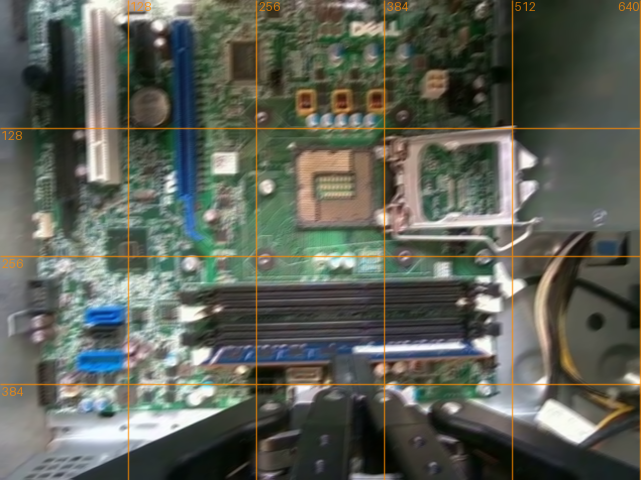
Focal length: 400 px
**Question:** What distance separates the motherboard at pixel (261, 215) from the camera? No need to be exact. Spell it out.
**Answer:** two hundred eleven millimetres

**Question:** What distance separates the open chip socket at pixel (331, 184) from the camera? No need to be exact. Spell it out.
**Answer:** two hundred eleven millimetres

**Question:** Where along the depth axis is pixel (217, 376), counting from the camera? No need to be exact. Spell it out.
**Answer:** two hundred twelve millimetres

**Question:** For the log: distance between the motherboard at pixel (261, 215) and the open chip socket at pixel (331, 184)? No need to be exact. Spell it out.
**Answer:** forty-one millimetres

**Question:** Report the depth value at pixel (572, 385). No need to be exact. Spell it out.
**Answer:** two hundred sixteen millimetres

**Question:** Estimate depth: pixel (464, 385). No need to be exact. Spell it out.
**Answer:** two hundred seventeen millimetres

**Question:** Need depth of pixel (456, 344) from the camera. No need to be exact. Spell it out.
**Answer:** two hundred two millimetres

